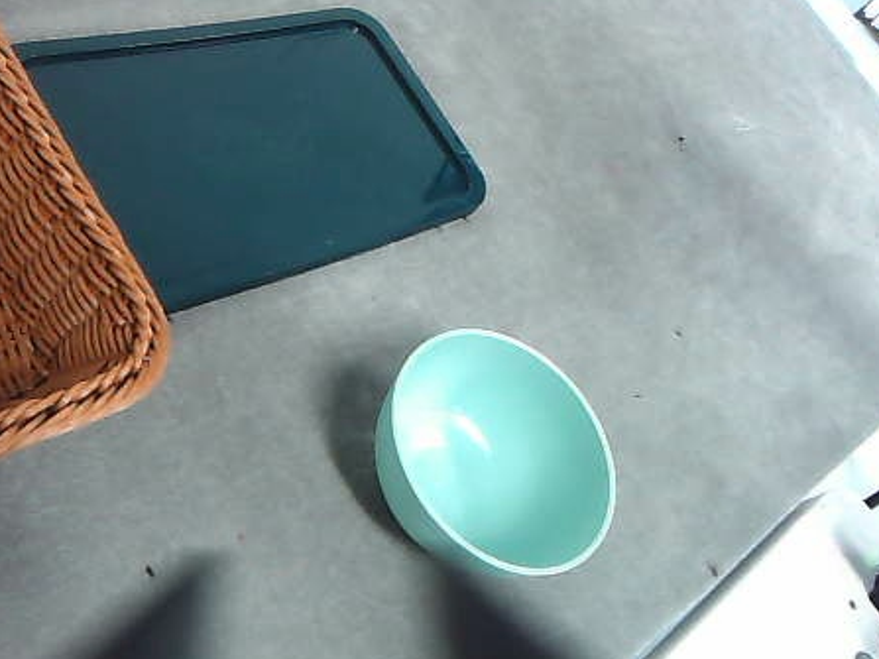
Prompt: Would the basket at <56, 305> need to move right or left in this photo to end up aligned with the gripper?
Response: Right

Prompt: Moving 50 cm along the pointing direction, do the gripper's fingertips overshoot the basket at <56, 305>?
Response: Yep

